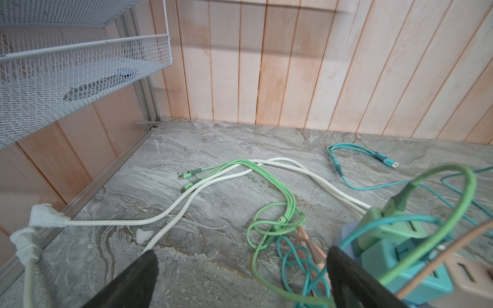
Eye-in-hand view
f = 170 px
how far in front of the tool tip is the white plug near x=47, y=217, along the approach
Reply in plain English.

The axial distance from the jaws to the white plug near x=47, y=217 is 10.4cm.

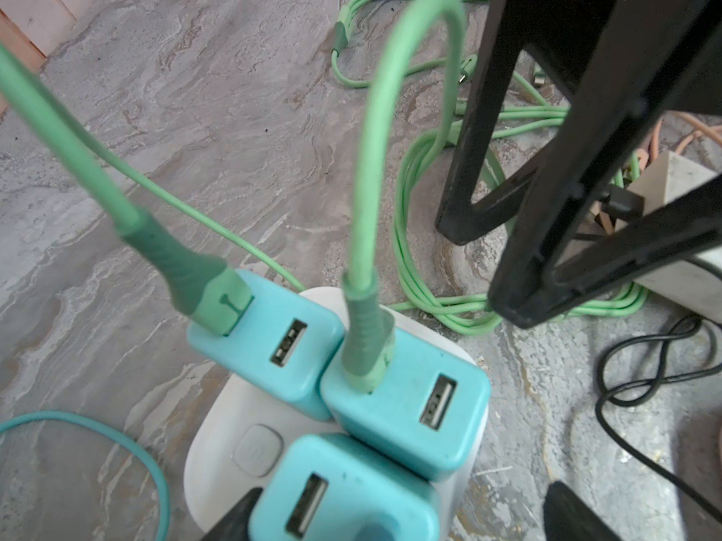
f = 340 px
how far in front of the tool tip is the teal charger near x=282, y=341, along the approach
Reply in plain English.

The axial distance from the jaws to the teal charger near x=282, y=341 is 1.7cm.

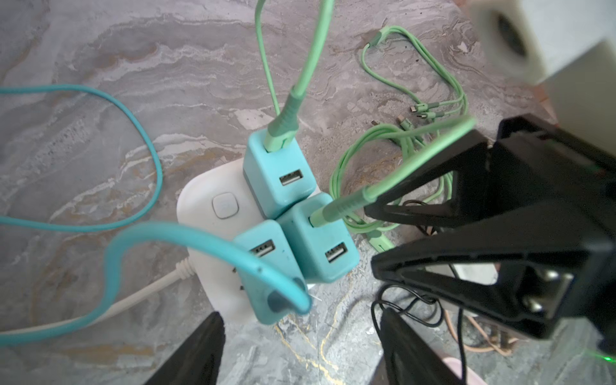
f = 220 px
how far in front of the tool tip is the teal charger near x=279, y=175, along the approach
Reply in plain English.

The axial distance from the jaws to the teal charger near x=279, y=175 is 4.2cm.

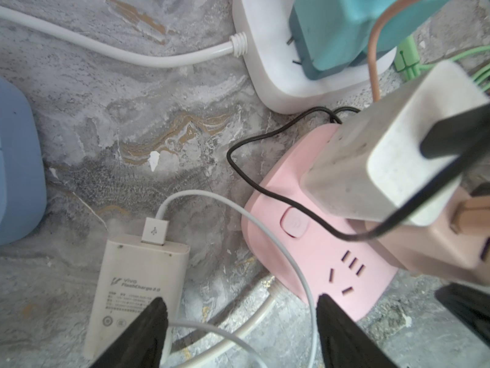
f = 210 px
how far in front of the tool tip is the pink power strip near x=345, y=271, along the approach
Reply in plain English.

The axial distance from the jaws to the pink power strip near x=345, y=271 is 2.8cm.

